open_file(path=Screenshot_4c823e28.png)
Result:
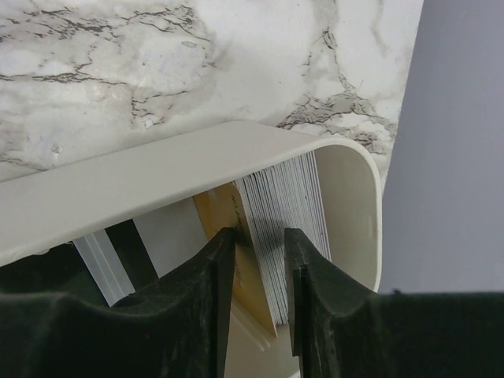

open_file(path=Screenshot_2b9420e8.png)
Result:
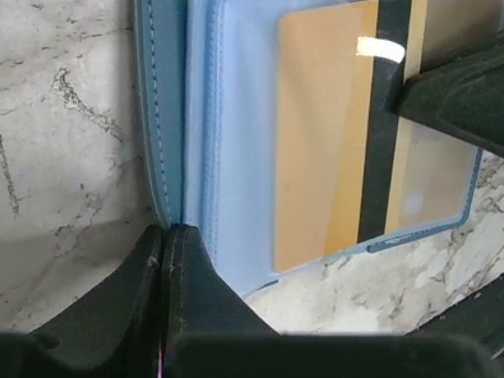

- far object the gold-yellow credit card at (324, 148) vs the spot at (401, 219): the spot at (401, 219)
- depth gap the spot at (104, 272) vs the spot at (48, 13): 4 cm
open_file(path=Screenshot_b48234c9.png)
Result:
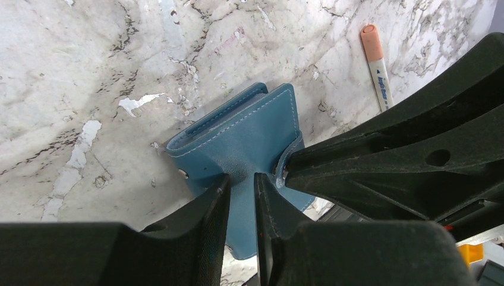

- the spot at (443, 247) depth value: 3 cm
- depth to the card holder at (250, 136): 14 cm
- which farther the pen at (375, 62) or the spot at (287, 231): the pen at (375, 62)
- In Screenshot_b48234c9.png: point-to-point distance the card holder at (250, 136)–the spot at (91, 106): 8 cm
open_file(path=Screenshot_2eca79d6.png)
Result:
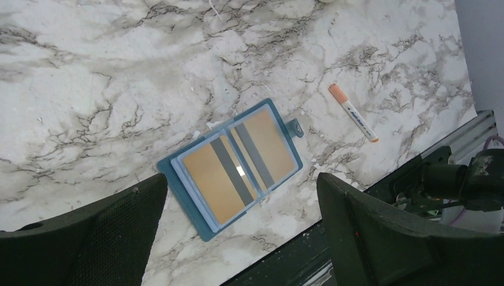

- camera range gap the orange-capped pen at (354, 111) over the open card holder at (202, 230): 11 cm
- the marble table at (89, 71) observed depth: 24 cm
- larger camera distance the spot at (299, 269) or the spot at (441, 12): the spot at (441, 12)
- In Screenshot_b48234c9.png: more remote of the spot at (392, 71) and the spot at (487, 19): the spot at (487, 19)
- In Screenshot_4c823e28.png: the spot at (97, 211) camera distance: 10 cm
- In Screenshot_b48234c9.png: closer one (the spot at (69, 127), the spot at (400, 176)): the spot at (69, 127)
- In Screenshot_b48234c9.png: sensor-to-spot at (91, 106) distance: 11 cm
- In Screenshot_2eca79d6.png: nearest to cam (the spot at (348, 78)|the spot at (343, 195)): the spot at (343, 195)
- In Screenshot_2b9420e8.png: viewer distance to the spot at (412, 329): 29 cm
